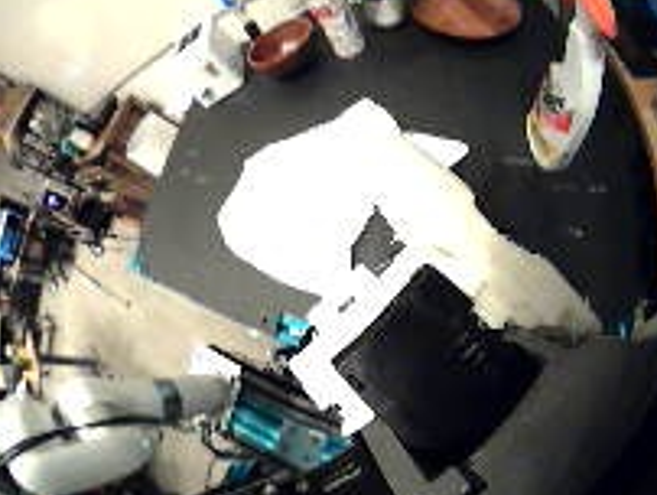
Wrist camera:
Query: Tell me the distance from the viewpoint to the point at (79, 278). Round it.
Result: 87in
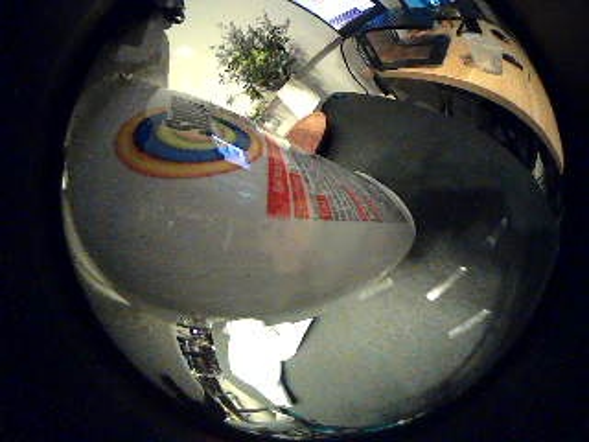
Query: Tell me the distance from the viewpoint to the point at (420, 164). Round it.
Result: 6in
